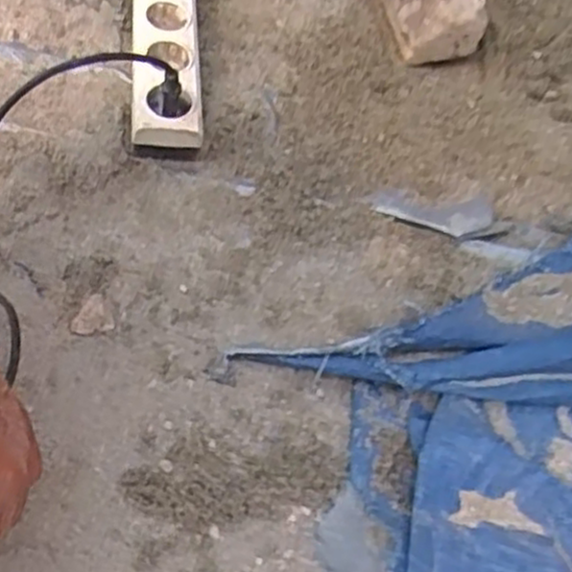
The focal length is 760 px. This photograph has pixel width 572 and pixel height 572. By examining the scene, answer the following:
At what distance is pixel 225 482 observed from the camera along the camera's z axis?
0.539 metres

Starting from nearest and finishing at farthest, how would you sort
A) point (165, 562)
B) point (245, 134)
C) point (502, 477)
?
1. point (165, 562)
2. point (502, 477)
3. point (245, 134)

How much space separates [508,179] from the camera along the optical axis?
2.323 feet

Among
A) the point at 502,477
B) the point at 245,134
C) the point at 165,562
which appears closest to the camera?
the point at 165,562

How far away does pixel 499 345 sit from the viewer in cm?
61.1

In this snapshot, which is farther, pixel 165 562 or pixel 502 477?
pixel 502 477

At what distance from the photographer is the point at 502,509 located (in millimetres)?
554

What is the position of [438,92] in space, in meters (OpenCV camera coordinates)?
(0.140, -0.182, 0.722)

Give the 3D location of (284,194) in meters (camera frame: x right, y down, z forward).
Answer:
(-0.003, -0.077, 0.634)

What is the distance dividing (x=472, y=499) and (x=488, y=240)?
0.221 metres

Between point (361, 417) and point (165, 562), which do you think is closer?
point (165, 562)

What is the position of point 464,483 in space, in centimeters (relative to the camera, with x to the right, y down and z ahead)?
(12.2, 13.7, 55.8)

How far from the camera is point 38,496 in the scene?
1.618 feet

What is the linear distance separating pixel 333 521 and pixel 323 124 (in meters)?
0.347

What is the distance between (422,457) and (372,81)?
0.351 meters

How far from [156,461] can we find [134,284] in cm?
14.2

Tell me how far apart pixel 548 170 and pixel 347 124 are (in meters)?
0.187

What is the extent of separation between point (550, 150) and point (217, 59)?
1.047 feet

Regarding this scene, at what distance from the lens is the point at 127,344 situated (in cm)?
57.2

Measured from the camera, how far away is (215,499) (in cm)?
52.9

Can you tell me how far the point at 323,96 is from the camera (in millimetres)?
707

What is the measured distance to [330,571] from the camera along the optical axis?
0.517m
